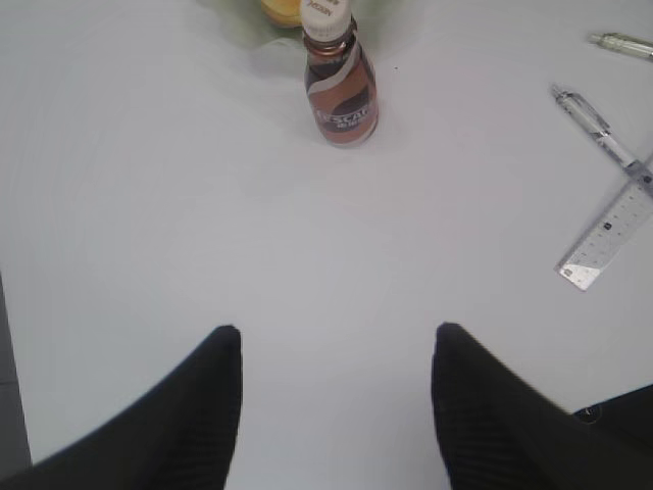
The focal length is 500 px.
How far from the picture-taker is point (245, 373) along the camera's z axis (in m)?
0.435

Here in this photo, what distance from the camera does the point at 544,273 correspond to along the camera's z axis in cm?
41.9

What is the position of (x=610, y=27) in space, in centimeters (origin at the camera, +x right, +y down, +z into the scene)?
(25.7, -18.3, 46.0)

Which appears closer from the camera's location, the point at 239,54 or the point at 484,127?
the point at 484,127

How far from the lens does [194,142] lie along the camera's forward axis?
0.493 metres

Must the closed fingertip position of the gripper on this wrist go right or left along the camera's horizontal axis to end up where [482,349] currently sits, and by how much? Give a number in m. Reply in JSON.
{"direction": "right", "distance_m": 0.030}

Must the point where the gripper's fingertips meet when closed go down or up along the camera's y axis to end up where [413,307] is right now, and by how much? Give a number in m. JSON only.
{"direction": "down", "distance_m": 0.036}

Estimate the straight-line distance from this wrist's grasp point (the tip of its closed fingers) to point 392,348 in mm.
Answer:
314

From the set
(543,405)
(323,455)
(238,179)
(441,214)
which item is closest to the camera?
(543,405)

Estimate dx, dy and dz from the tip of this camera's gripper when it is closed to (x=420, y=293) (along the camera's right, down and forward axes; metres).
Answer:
(0.078, 0.024, 0.309)

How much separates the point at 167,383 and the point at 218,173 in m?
0.406

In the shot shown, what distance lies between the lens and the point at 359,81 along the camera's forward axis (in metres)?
0.376

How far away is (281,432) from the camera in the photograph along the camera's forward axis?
0.420m

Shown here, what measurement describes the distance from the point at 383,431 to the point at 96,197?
34.5cm

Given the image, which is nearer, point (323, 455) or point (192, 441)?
point (192, 441)

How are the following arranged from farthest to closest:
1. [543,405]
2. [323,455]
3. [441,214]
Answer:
[441,214], [323,455], [543,405]

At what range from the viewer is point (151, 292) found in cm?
46.4

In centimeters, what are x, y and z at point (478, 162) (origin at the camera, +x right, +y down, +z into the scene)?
(13.4, -5.8, 44.8)

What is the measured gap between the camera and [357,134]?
0.443m

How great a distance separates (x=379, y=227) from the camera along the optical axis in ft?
1.467

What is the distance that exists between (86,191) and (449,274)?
35.6 cm

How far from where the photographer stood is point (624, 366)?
39.5cm

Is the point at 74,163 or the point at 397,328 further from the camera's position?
the point at 74,163

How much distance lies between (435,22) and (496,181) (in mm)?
168

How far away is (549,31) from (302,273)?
1.044ft

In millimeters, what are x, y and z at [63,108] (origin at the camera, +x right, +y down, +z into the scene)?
(-273, -123, 523)

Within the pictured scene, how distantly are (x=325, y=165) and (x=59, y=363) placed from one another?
0.303 m
